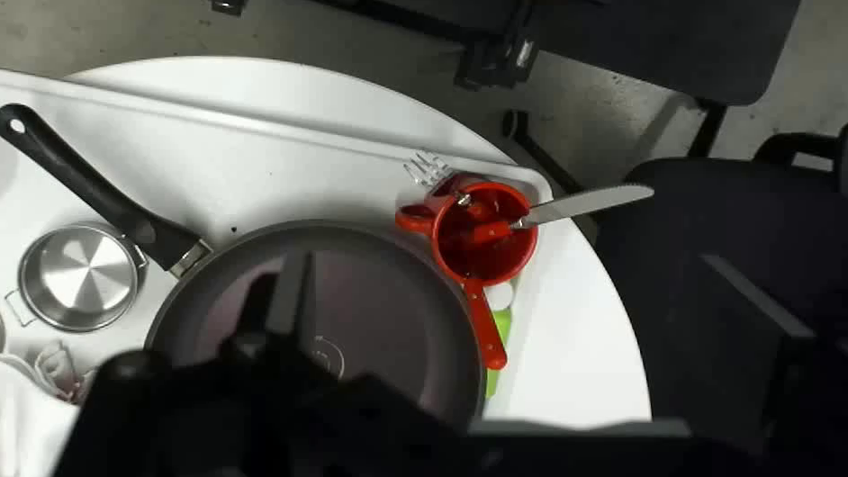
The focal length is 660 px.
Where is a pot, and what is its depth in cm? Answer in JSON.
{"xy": [79, 275], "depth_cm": 59.2}
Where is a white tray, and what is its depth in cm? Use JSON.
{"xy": [276, 183], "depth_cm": 60.0}
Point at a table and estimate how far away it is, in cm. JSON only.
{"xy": [591, 361], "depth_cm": 66.5}
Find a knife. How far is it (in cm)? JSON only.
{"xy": [596, 202], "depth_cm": 55.6}
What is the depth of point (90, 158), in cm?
58.0
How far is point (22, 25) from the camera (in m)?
1.25
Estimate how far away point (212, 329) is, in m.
0.59
